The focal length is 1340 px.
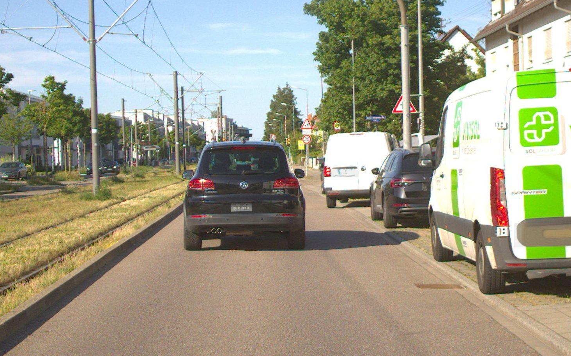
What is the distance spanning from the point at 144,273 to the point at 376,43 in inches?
2537

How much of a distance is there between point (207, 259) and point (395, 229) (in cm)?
678

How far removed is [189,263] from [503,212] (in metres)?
5.95

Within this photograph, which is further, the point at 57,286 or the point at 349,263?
the point at 349,263

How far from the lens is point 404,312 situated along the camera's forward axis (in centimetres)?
1268

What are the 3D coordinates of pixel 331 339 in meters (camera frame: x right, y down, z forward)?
(0.38, 1.32, 10.94)

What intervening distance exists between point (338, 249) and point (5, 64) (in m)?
55.1

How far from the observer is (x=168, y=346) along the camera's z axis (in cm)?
1042

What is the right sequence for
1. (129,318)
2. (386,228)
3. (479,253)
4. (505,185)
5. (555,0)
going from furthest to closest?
(555,0), (386,228), (479,253), (505,185), (129,318)

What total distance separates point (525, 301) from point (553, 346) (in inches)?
107

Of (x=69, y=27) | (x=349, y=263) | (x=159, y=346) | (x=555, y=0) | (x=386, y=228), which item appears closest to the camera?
(x=159, y=346)

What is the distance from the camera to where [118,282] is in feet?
50.5

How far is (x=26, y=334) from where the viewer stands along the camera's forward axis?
11.0 meters

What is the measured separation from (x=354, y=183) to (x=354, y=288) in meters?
19.6

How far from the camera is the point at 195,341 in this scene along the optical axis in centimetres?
1084

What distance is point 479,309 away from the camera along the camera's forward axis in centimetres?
1305

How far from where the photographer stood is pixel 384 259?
1844 centimetres

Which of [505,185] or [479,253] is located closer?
[505,185]

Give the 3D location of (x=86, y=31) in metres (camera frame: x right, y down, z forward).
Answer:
(-6.63, -4.87, 44.45)

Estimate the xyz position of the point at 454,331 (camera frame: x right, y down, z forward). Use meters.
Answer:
(1.43, 1.30, 11.36)

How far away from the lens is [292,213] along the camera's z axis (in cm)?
1910

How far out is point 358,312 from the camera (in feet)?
41.7
